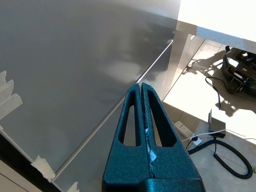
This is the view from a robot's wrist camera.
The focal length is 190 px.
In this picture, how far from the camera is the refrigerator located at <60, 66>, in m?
Approximately 0.282 m.
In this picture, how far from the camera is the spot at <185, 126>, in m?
Approximately 1.361 m.
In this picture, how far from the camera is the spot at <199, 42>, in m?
Approximately 1.864 m.
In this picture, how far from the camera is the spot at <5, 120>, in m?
Approximately 0.239 m.
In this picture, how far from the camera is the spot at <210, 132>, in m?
Approximately 1.297 m.
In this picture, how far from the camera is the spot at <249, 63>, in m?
Approximately 1.539 m.
